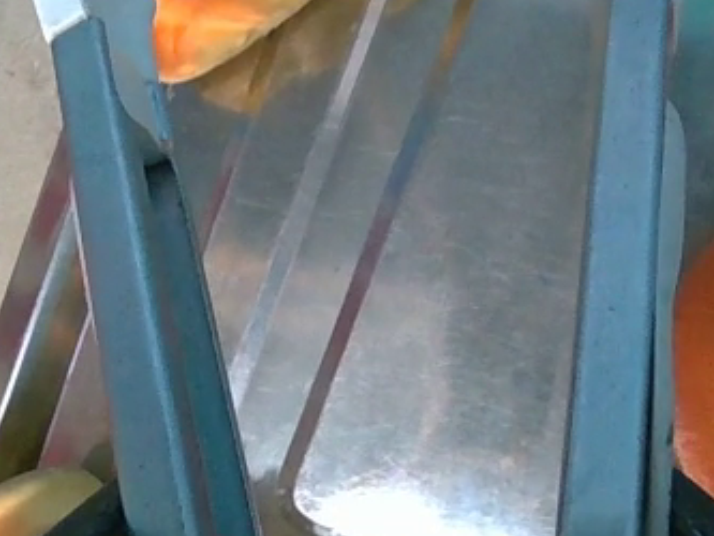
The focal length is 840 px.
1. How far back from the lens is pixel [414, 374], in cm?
21.1
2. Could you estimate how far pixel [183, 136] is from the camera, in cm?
22.4
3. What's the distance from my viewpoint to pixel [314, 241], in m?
0.216
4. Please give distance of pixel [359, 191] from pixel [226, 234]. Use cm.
3.7
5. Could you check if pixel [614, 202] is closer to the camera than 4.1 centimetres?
No.
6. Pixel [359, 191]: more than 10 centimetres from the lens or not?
Yes.
